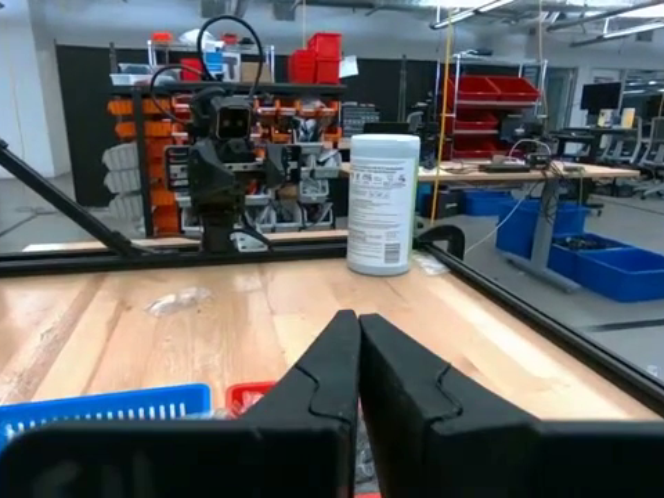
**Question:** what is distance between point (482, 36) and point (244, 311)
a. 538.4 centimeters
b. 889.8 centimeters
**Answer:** a. 538.4 centimeters

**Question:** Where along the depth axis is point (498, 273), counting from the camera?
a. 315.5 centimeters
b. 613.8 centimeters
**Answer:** a. 315.5 centimeters

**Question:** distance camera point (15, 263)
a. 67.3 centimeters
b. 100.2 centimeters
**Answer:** a. 67.3 centimeters

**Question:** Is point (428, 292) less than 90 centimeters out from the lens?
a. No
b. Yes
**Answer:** b. Yes

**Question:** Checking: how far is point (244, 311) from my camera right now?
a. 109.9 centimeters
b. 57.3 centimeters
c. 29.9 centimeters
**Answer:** b. 57.3 centimeters

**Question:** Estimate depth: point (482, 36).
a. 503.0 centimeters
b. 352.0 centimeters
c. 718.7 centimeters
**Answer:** a. 503.0 centimeters

